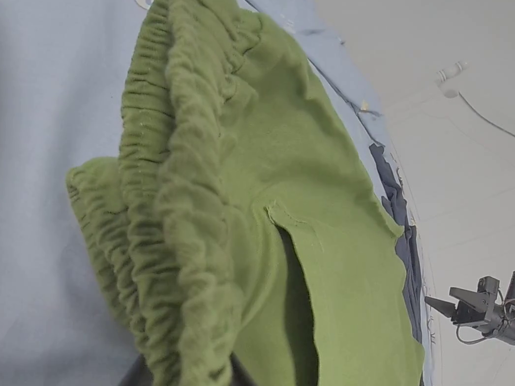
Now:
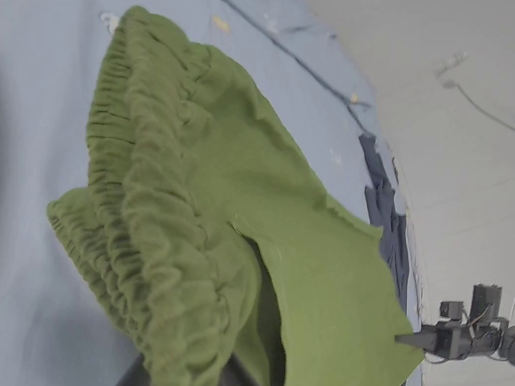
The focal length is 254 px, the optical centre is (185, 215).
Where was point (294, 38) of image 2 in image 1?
[309, 40]
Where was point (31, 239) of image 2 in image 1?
[25, 261]
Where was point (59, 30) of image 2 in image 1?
out of view
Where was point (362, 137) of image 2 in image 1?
[372, 146]
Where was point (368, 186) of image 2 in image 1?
[383, 195]
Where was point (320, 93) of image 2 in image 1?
[335, 99]
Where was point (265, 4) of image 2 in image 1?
[281, 5]
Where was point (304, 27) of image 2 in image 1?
[317, 31]
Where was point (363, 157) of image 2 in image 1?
[375, 166]
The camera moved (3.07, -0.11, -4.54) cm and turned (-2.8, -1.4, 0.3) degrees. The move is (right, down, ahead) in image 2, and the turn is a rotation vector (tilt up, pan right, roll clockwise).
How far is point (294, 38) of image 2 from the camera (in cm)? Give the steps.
In image 1: (309, 40)
Lens distortion: too large to triangulate
Estimated depth ~ 44.7 cm
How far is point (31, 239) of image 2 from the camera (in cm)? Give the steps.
In image 1: (25, 261)
Lens distortion: too large to triangulate
Estimated depth ~ 11.7 cm
